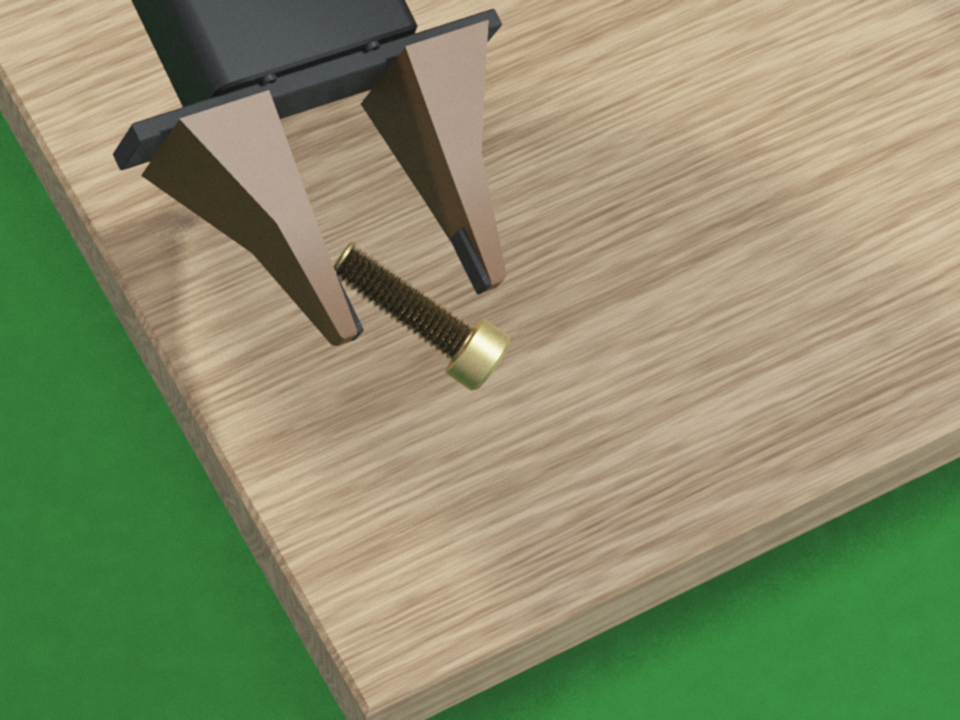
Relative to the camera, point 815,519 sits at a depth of 106.2 centimetres.
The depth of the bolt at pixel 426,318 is 91.7 centimetres.
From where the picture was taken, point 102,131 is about 109.2 centimetres away.
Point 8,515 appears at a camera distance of 193.2 centimetres.
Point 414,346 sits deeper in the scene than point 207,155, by 16.3 centimetres.
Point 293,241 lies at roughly 90.2 centimetres from the camera.
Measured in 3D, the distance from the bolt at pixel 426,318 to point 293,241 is 4.4 centimetres.
